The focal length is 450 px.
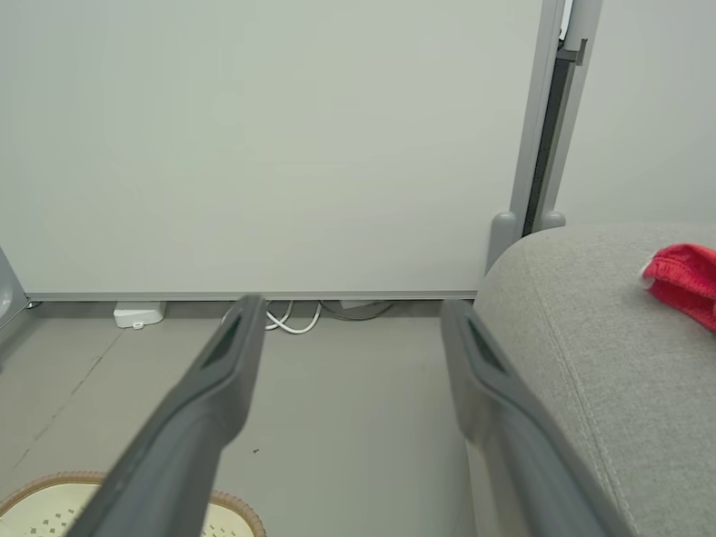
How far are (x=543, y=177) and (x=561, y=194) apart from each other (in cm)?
4.2

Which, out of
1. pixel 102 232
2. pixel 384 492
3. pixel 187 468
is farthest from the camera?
pixel 102 232

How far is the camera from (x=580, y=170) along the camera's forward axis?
0.69m

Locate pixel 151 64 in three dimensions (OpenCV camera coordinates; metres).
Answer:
(-0.296, -0.291, 0.637)

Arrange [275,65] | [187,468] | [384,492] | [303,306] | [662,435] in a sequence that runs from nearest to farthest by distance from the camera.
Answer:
1. [187,468]
2. [662,435]
3. [384,492]
4. [275,65]
5. [303,306]

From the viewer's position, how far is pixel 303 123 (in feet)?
2.21

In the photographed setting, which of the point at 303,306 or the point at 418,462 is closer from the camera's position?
the point at 418,462

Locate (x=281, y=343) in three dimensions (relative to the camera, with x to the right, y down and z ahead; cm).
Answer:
(-14.7, 14.2, 83.3)

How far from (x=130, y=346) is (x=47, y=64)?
48.8cm

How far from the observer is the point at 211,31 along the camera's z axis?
24.09 inches

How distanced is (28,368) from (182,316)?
0.928ft

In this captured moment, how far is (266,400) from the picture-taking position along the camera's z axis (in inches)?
28.12

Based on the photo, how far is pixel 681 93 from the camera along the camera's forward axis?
0.62 m

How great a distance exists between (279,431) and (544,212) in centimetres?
55.2

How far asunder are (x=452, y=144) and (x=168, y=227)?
0.50 m

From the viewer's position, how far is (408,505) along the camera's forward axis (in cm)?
55.7

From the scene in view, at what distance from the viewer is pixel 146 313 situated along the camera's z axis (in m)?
0.89

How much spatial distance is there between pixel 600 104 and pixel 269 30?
0.48m

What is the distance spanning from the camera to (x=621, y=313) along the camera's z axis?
0.33 meters

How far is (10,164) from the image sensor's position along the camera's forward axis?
0.72 meters

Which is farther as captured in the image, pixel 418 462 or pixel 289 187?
pixel 289 187

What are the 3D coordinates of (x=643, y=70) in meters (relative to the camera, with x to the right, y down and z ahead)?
(0.393, -0.273, 0.610)
